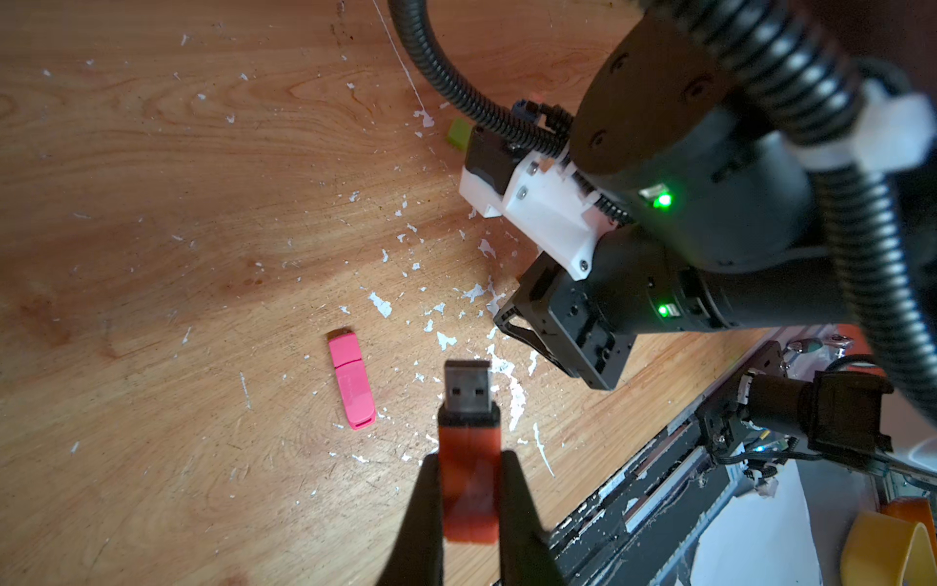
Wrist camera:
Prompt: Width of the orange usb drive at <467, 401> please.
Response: ~1.5 cm

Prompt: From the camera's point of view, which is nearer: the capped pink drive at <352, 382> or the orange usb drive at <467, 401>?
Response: The orange usb drive

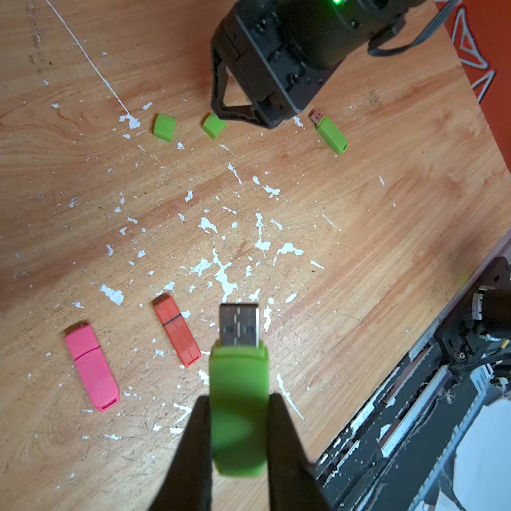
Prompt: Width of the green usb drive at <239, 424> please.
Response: ~1.8 cm

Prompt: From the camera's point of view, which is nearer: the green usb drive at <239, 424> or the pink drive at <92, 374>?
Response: The green usb drive

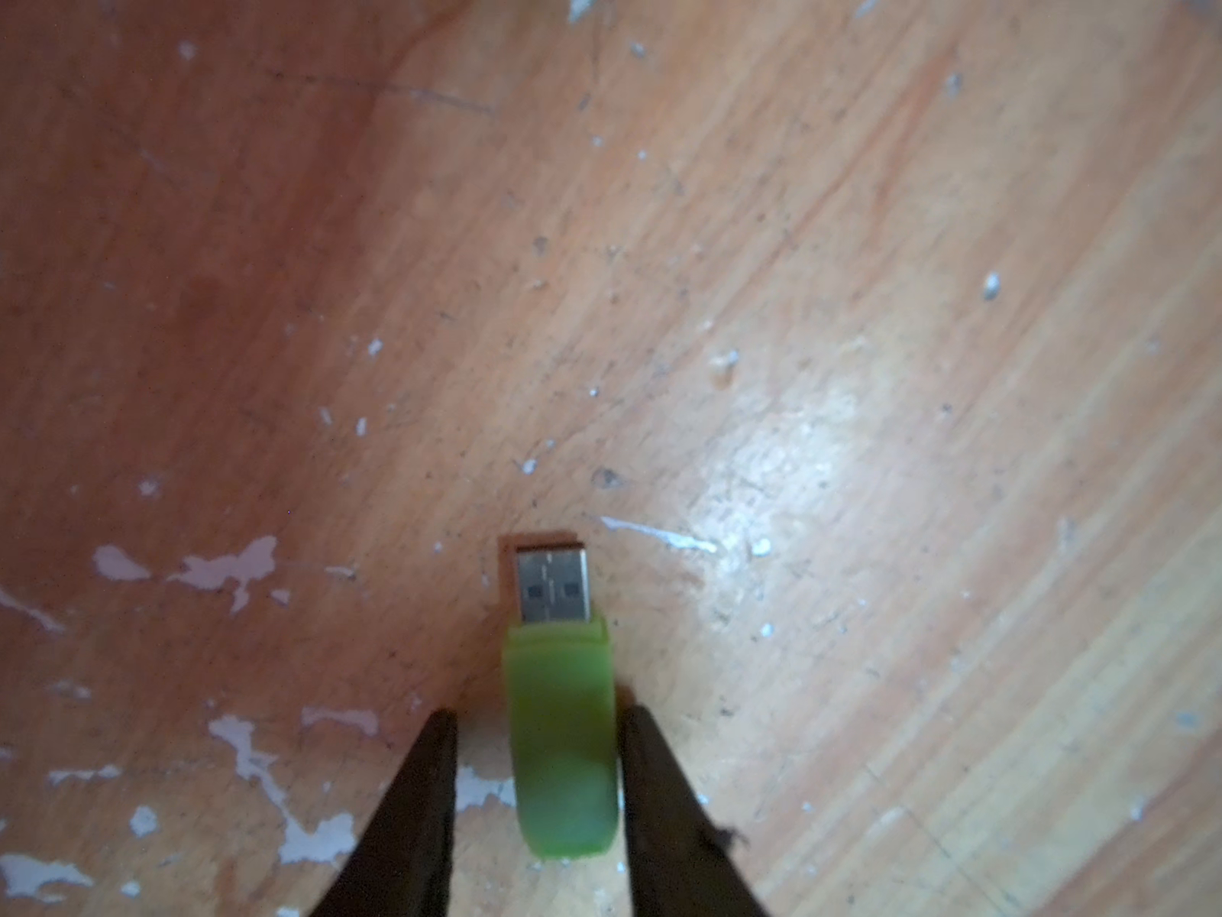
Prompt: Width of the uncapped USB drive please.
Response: ~1.8 cm

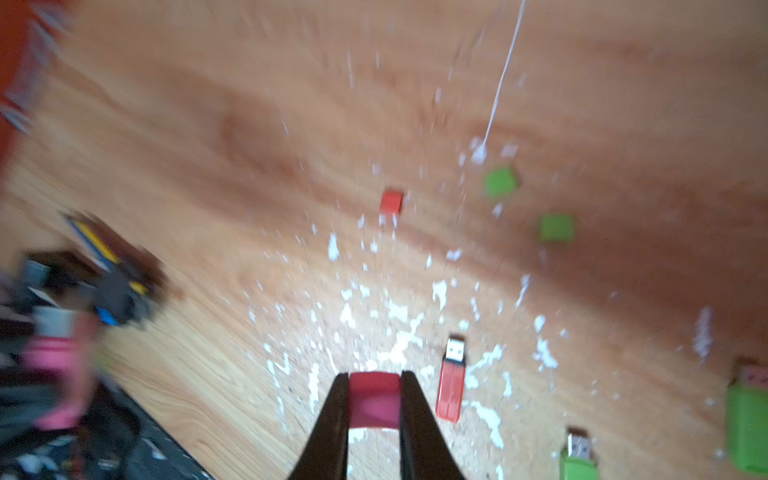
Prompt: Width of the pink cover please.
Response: ~1.6 cm

